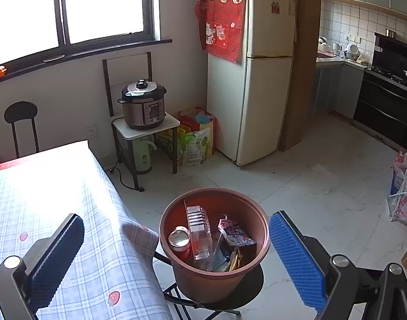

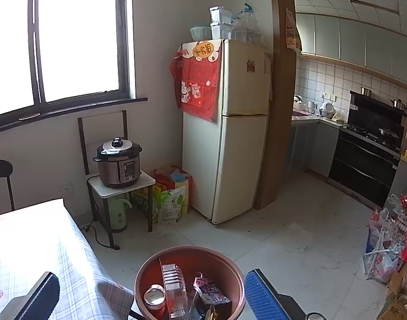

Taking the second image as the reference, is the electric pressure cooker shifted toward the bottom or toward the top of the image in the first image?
Toward the top.
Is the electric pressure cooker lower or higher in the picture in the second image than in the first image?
Lower.
